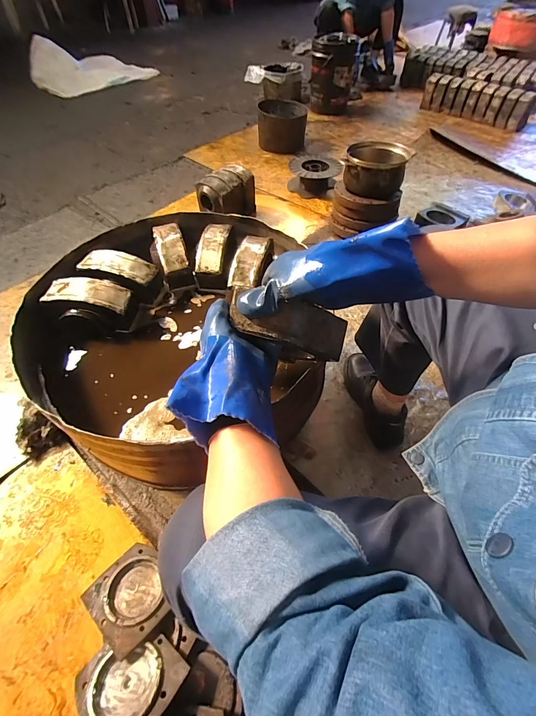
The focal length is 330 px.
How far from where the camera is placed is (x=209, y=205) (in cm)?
141.1

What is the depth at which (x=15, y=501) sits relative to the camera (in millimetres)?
850

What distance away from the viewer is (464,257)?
0.325m

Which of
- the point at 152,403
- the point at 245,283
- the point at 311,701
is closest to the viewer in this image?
the point at 311,701

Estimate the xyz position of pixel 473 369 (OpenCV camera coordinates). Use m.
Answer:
(0.309, 0.017, 0.499)

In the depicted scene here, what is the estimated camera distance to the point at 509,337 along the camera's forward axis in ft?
1.505

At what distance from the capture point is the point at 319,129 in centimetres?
208.6

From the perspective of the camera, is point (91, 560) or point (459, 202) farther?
point (459, 202)

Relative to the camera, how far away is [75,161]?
1989mm

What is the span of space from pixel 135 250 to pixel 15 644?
897mm

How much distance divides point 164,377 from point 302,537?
0.465m

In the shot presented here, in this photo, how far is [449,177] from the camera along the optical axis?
1712 millimetres

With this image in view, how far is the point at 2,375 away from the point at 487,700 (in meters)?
1.315

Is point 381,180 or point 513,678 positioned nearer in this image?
point 513,678

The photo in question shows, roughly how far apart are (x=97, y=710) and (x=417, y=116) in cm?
302.0

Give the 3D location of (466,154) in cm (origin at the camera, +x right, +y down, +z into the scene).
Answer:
(109.1, -112.1, 182.8)

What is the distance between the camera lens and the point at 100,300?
2.116 feet

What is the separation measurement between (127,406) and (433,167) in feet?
6.408

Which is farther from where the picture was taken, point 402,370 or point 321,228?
point 321,228

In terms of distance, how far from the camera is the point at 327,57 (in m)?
1.981

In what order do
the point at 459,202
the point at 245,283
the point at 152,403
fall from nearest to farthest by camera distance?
the point at 152,403 < the point at 245,283 < the point at 459,202

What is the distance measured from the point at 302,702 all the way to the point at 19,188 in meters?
2.314

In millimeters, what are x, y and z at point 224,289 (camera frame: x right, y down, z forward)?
(-99, -156, 762)
